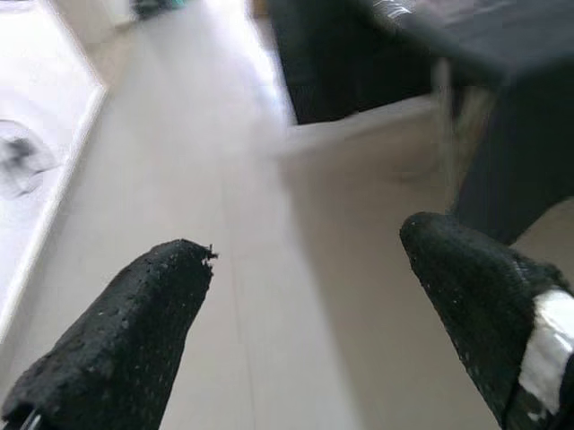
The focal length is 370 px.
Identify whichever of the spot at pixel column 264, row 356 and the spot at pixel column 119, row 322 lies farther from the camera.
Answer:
The spot at pixel column 264, row 356.
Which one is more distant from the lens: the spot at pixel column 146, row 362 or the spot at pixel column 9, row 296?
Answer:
The spot at pixel column 9, row 296.
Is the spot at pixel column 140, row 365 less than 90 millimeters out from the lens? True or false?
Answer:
True.
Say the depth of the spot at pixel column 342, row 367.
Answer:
Approximately 790 millimeters.
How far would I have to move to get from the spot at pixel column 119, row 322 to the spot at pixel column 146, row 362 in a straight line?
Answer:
Approximately 10 millimeters.
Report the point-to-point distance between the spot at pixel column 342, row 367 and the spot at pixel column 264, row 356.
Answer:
Approximately 177 millimeters.
